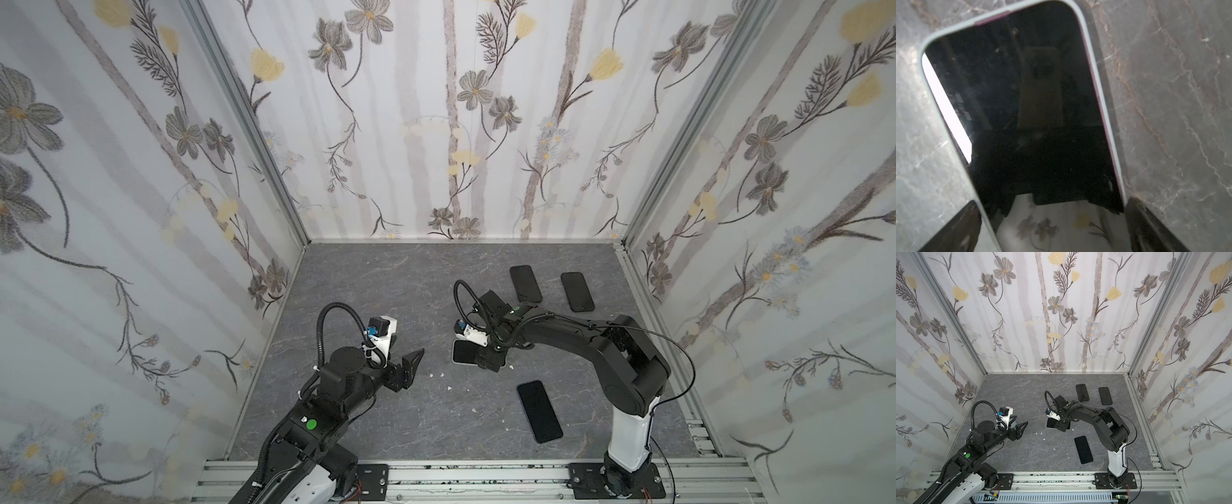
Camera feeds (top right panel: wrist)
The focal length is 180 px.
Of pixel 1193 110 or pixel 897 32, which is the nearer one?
pixel 897 32

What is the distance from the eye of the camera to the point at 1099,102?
97mm

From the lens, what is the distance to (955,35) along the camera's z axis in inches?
3.11

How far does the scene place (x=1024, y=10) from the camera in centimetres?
8.1

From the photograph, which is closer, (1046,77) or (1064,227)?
(1046,77)

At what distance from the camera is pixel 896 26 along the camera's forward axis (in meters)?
0.07

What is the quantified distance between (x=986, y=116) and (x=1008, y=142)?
1.7 centimetres

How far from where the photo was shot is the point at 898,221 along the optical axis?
10.1cm

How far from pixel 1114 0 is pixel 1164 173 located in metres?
0.10

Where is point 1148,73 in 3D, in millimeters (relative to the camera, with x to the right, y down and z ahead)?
(44, -27, 98)

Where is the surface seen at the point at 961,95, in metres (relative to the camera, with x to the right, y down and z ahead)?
(-0.051, -0.015, 0.086)

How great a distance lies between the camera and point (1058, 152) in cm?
10.0

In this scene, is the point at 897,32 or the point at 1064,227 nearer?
the point at 897,32

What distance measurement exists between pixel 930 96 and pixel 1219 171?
0.17 m

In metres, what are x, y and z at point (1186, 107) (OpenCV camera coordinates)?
(0.069, -0.010, 0.106)

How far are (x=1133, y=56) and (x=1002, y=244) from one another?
4.92 inches

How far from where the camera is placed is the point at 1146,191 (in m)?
0.12

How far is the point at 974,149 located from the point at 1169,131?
0.357ft

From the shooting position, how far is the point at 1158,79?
0.326 feet

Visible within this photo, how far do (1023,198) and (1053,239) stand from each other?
0.105ft

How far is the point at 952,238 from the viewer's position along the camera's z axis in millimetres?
73
